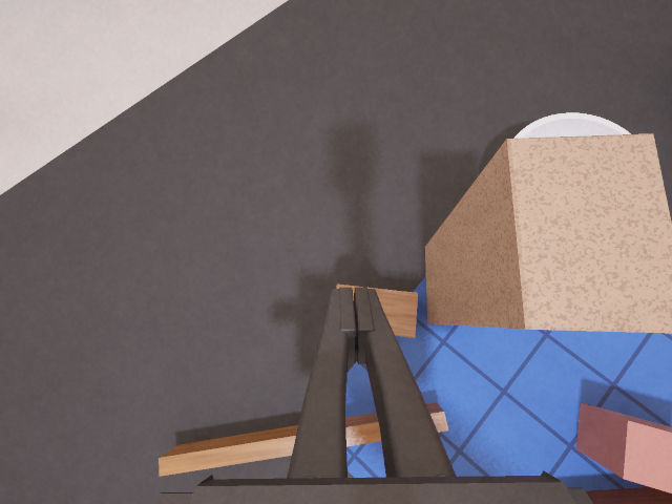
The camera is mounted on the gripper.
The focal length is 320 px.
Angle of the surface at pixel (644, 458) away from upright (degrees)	90 deg
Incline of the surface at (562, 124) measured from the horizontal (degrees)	76 deg
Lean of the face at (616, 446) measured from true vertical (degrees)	0 deg
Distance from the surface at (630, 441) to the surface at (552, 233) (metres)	0.169 m
